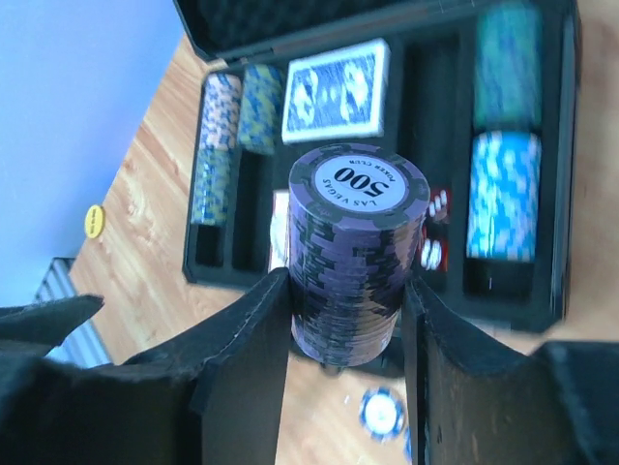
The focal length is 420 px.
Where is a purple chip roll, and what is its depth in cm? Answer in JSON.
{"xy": [350, 252], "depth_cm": 10.8}
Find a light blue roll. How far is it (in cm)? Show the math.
Pixel: (503, 194)
Opposite edges: (500, 260), (507, 131)
Apparent size = sqrt((507 - 500)^2 + (260 - 131)^2) = 129 px
True size: about 7.3 cm
Distance = focal length * true size / apparent size = 420 * 7.3 / 129 = 23.8 cm
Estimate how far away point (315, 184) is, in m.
0.112
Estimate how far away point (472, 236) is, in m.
0.244
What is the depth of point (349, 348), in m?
0.140
